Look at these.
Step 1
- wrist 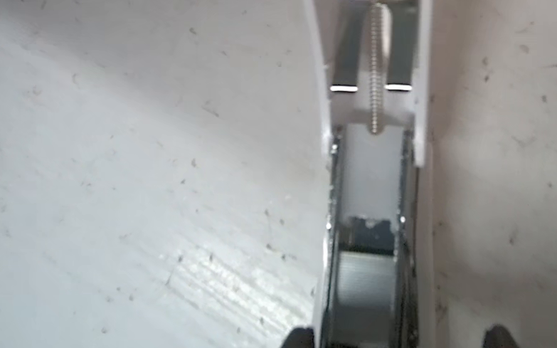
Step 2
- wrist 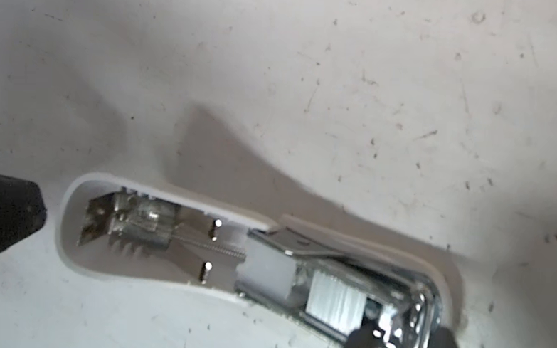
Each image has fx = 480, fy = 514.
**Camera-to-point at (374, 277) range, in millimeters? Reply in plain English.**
The point at (374, 277) appears at a camera distance of 130 mm.

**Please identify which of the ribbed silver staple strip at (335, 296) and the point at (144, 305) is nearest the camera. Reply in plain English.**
Of the ribbed silver staple strip at (335, 296) and the point at (144, 305), the camera is closer to the ribbed silver staple strip at (335, 296).

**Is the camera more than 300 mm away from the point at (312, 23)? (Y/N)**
N

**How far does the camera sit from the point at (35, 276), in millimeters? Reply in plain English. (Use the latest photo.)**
The camera is separated from the point at (35, 276) by 244 mm.

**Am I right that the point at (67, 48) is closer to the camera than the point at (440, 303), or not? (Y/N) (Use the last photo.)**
N

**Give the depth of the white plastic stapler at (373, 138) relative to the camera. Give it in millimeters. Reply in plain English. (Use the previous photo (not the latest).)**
The range from the camera to the white plastic stapler at (373, 138) is 100 mm.

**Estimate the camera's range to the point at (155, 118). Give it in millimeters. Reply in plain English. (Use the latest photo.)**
The z-distance from the camera to the point at (155, 118) is 198 mm.

